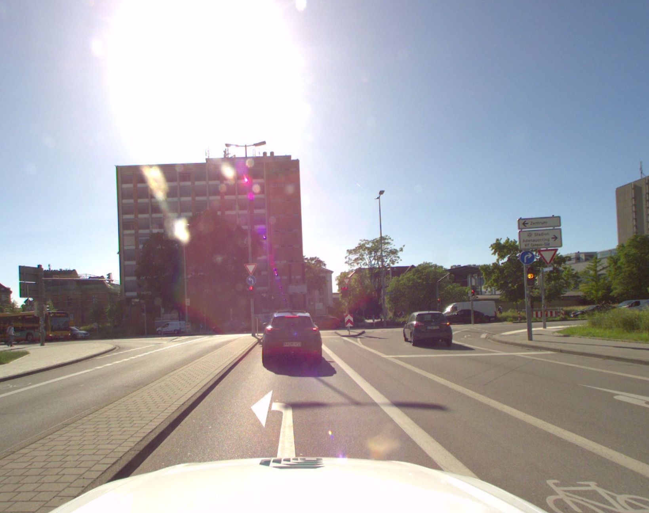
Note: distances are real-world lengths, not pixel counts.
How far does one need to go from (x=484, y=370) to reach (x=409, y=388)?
3.39m

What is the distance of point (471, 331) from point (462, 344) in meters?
7.64

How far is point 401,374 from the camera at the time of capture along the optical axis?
9108mm

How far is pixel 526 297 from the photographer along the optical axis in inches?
2209

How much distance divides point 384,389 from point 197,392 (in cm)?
357

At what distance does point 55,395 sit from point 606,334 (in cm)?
1910

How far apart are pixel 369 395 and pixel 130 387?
506 cm

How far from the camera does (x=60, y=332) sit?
114 ft

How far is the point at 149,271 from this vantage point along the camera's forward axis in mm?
59019

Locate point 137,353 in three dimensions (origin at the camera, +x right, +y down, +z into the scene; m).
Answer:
(-8.46, 4.27, 16.15)

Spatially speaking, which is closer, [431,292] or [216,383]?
[216,383]

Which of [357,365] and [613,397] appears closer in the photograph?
[613,397]

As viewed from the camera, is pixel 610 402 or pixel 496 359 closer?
pixel 610 402

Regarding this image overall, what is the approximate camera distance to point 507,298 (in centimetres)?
5785

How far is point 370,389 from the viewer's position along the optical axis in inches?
291

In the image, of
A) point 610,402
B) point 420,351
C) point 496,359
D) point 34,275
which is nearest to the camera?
point 610,402

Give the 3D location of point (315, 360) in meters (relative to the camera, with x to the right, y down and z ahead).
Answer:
(-0.31, 3.01, 10.97)

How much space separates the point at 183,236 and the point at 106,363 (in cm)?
5812

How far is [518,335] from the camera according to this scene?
1987 cm

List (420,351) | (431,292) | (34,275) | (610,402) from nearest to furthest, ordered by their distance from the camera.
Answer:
1. (610,402)
2. (420,351)
3. (34,275)
4. (431,292)

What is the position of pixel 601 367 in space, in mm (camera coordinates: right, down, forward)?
(6950, 2827, 10218)

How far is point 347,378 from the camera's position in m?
8.59

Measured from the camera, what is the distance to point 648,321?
53.4 feet
